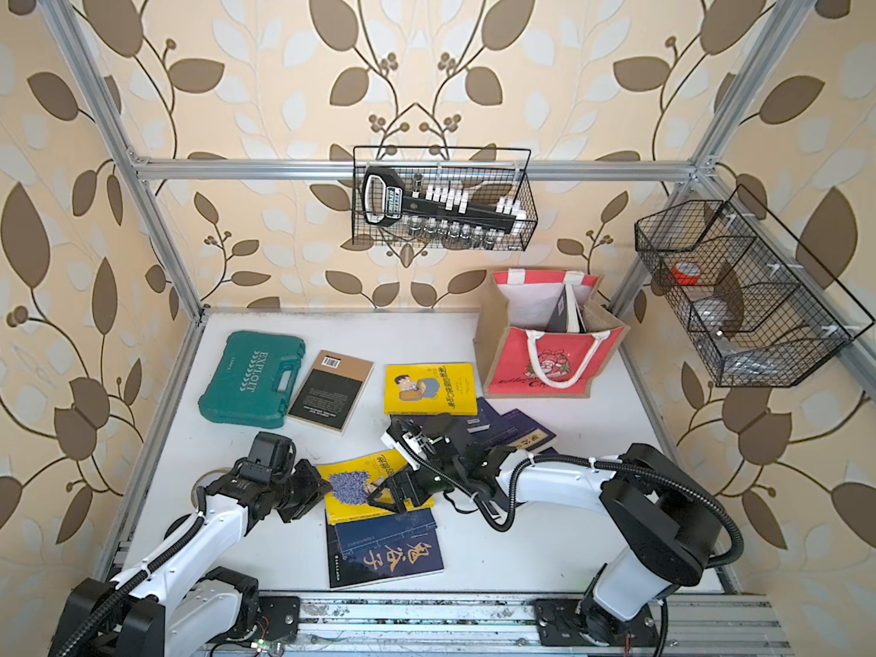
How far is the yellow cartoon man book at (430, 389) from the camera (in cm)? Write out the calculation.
Edges: (384, 389), (475, 389)
Actual size ≈ 21.2 cm
Size in the image = 475 − 384 = 91 px
Focal length ≈ 440 px
Distance from the camera = focal length × actual size / size in the image = 440 × 21.2 / 91 = 102.5 cm
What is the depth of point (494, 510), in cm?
84.7
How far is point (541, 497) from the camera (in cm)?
58.7
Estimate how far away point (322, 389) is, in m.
1.038
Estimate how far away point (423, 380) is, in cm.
104.0
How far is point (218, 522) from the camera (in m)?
0.554
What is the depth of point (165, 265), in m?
1.110
